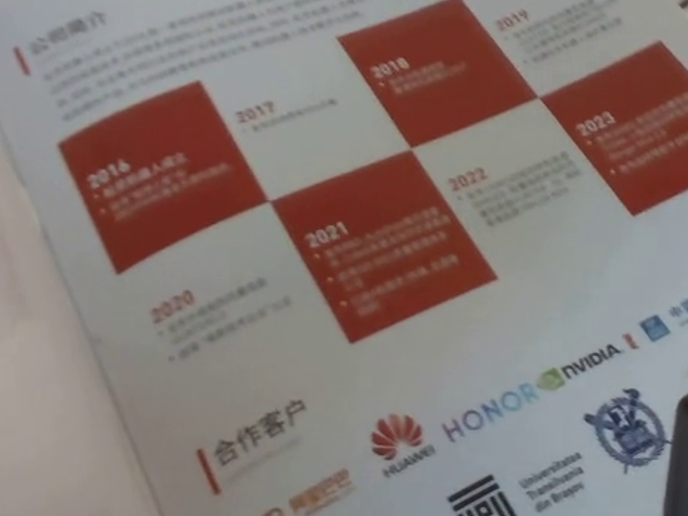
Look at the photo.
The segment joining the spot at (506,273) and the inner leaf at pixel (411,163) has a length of 0.049 meters.
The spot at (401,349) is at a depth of 0.257 meters.
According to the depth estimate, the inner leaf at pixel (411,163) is 0.290 meters from the camera.
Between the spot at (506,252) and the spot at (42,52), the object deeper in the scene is the spot at (42,52).
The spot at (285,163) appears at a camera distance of 0.291 meters.
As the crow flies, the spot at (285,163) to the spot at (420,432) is 0.099 meters.
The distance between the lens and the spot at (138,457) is 0.248 meters.
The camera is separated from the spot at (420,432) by 0.245 meters.
